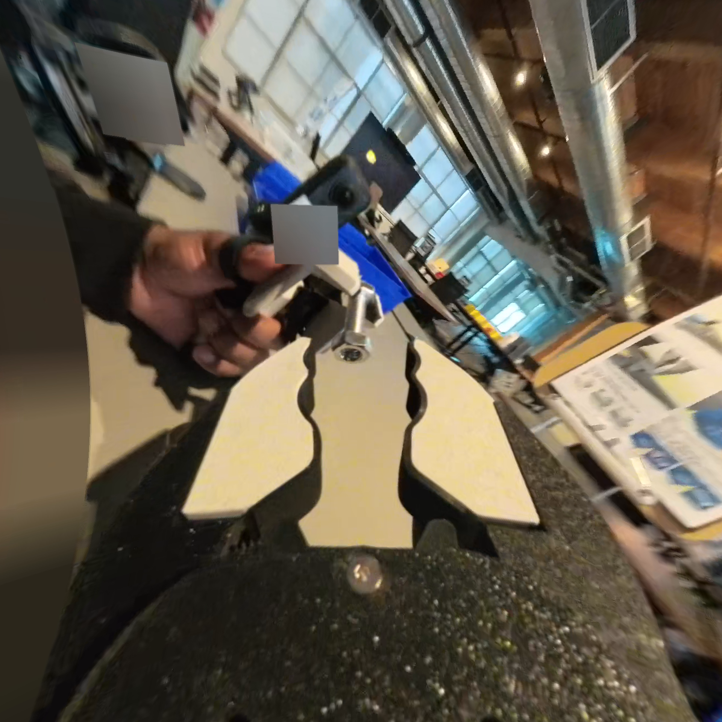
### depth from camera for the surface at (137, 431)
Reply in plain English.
It's roughly 0.178m from the lens.

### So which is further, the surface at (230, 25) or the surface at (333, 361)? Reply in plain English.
The farther one is the surface at (230, 25).

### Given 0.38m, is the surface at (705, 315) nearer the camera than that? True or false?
False.

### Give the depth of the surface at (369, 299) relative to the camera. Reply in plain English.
It's about 0.157m away.

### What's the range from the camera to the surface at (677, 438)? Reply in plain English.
It's roughly 0.484m from the lens.

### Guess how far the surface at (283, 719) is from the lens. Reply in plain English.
Its depth is about 0.036m.

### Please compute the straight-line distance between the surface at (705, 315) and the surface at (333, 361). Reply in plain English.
Roughly 0.684m.

